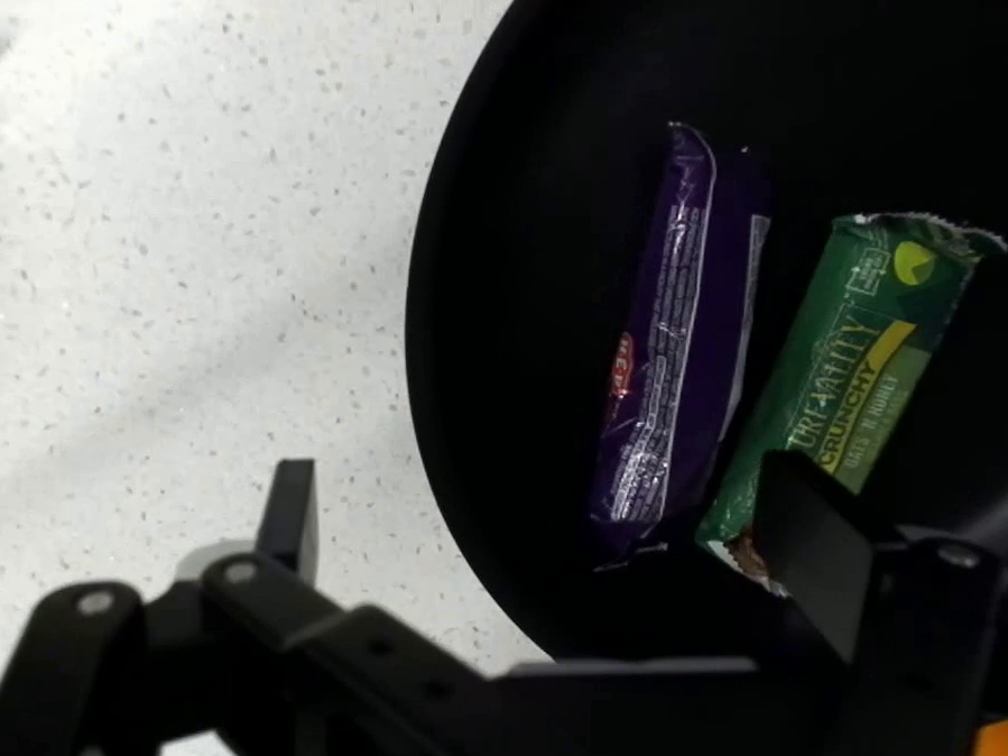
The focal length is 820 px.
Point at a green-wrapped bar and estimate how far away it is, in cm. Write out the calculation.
Location: (851, 350)
Endpoints: (781, 350), (898, 421)
Span in the image = sqrt((898 - 781)**2 + (421 - 350)**2) = 137 px
True span ~ 4.3 cm
Distance = focal length * true span / span in the image = 820 * 4.3 / 137 = 25.7 cm
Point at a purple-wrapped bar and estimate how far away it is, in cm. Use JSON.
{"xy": [672, 350], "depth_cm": 25.2}
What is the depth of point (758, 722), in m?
0.086
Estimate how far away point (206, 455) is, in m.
0.295
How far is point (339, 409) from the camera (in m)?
0.290
